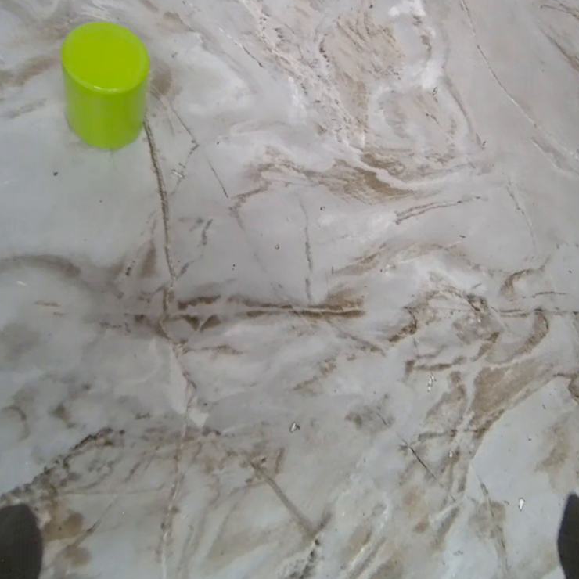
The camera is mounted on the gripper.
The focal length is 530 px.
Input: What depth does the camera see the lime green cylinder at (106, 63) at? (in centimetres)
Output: The lime green cylinder at (106, 63) sits about 19 centimetres away.
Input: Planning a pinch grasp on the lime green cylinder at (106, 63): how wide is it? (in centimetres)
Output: Around 3 centimetres, I'd say.
